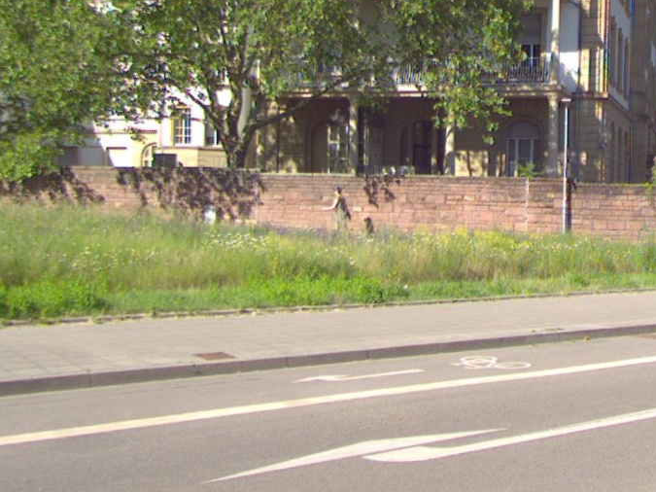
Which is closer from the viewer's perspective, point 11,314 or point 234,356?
point 234,356

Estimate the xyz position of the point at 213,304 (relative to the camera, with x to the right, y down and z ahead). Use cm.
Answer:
(-145, 74, 1304)

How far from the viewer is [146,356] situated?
32.0 ft

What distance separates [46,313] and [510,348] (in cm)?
547

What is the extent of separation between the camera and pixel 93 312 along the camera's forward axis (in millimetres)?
12167

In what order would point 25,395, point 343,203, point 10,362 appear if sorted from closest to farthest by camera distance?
point 25,395
point 10,362
point 343,203

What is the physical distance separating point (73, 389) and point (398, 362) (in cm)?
324

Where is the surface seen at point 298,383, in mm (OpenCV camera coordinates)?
(-240, 1206, 8970)

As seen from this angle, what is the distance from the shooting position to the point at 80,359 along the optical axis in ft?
31.4

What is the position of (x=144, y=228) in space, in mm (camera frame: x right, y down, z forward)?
(-3646, -358, 20414)

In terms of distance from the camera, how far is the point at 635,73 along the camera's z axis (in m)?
50.8

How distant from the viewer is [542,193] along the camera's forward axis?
29402 millimetres

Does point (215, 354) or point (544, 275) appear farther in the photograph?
point (544, 275)

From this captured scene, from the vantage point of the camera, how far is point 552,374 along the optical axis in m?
9.31

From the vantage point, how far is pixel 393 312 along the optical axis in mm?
13290

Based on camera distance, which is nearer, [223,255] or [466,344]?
[466,344]

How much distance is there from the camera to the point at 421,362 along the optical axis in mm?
10249

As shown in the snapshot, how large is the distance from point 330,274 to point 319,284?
1474 mm

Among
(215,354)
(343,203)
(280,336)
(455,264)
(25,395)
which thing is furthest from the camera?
(343,203)

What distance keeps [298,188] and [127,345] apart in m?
22.3

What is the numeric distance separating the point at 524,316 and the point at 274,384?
5370 mm

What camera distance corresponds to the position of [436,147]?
43.9 metres

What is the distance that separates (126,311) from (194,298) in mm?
1047
